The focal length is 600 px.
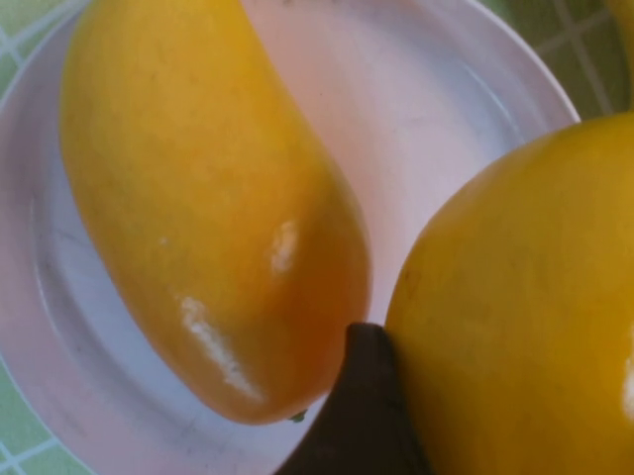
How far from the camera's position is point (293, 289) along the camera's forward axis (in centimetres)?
14.5

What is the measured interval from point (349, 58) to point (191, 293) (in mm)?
85

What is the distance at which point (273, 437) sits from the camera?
217mm

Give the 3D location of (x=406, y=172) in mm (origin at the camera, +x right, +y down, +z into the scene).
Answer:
(29, -24, 186)

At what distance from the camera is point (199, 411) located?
217 mm

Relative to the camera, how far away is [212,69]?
0.142m

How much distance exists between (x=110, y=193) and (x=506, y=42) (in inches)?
4.34

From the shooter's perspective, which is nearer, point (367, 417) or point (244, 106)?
point (367, 417)

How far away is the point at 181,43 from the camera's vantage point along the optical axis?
5.54 inches

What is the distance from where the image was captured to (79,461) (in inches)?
8.41

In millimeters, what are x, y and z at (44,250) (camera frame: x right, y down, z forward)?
(-90, 0, 202)

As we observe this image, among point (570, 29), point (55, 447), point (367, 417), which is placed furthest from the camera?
point (55, 447)

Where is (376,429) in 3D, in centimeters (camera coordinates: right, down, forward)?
(0.8, 2.2, 7.3)

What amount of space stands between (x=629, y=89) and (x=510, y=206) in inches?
4.50

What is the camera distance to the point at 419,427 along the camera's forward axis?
7.7 centimetres

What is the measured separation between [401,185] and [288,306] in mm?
63

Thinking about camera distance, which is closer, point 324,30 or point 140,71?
point 140,71

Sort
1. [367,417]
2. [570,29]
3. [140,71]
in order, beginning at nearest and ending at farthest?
[367,417] → [140,71] → [570,29]

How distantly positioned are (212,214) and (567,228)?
0.269 feet

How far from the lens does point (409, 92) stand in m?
0.179

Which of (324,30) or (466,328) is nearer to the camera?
(466,328)

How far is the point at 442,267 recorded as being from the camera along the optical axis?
0.093m

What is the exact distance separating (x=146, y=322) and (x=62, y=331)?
73 mm
